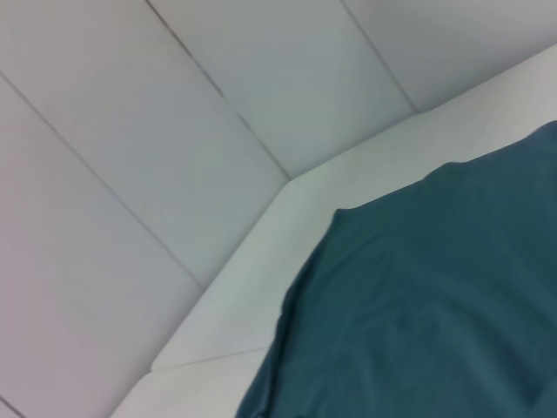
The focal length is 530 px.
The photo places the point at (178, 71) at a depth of 47.1 inches.
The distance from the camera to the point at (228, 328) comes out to 33.6 inches.
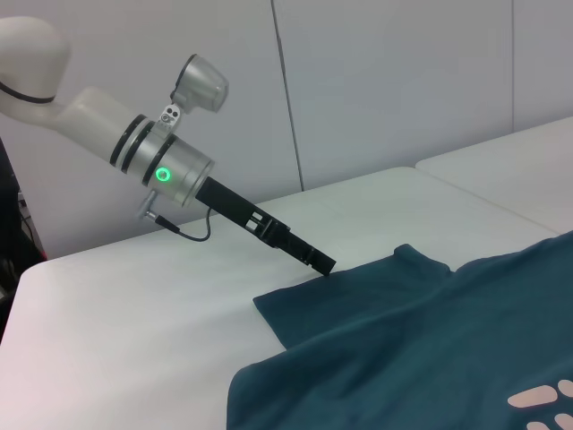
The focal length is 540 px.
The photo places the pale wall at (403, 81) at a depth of 33.8 inches.
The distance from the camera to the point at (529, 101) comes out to 36.7 inches.
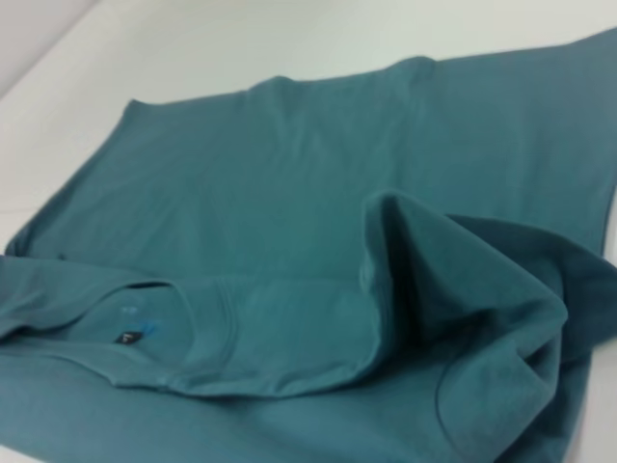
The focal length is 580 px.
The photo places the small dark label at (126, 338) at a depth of 16.5 inches.
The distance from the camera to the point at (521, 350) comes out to 10.7 inches.
